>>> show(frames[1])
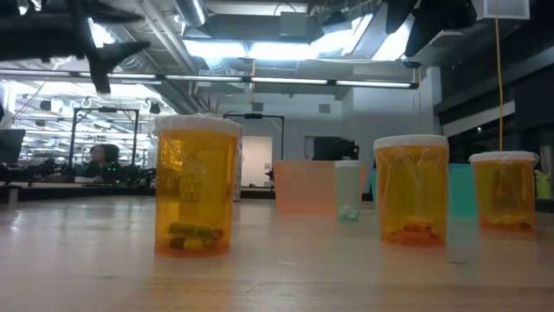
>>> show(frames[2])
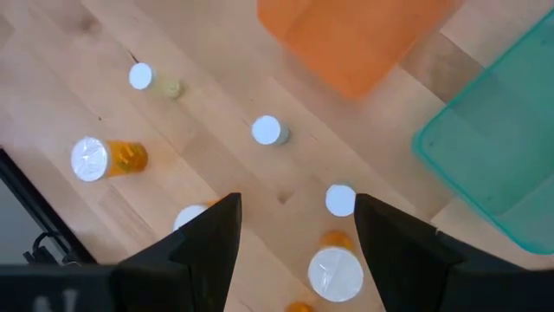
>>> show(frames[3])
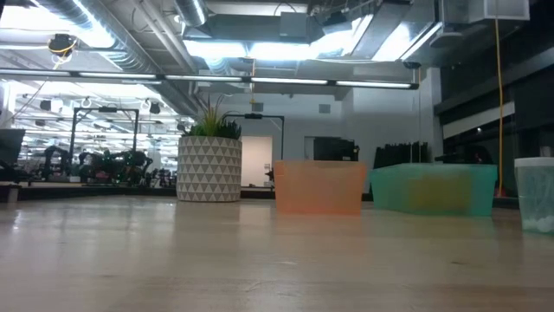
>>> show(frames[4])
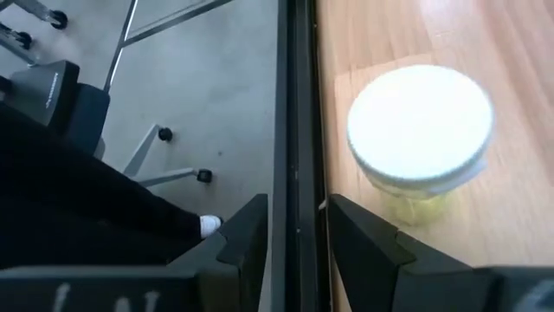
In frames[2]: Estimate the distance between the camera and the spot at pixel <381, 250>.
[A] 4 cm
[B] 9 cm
B
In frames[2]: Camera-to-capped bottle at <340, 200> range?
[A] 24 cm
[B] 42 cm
A
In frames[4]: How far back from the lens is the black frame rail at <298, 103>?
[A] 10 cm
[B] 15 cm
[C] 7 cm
B
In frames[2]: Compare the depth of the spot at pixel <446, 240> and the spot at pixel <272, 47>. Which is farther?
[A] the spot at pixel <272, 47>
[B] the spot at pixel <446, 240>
A
